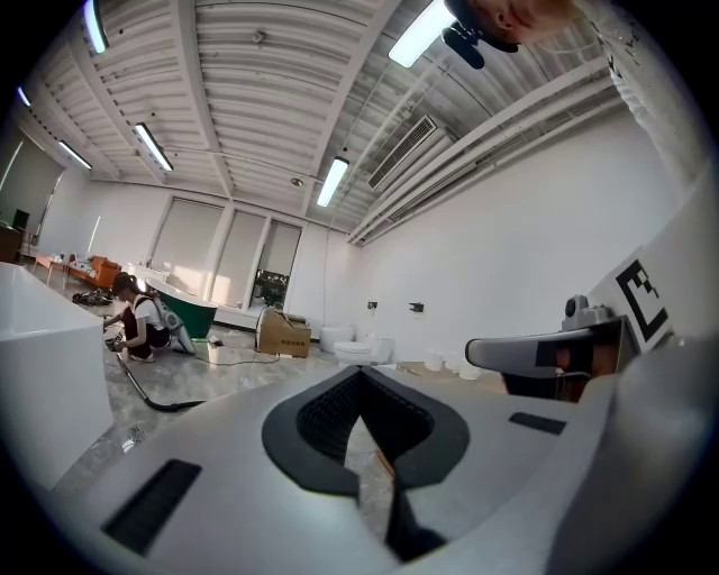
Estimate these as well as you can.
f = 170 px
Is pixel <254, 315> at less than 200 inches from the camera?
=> yes
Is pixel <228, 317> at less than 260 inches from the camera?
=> yes
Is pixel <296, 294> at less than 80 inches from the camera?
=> no
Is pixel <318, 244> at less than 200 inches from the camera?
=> yes
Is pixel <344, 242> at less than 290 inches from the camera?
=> yes
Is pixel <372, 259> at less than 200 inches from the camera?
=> yes
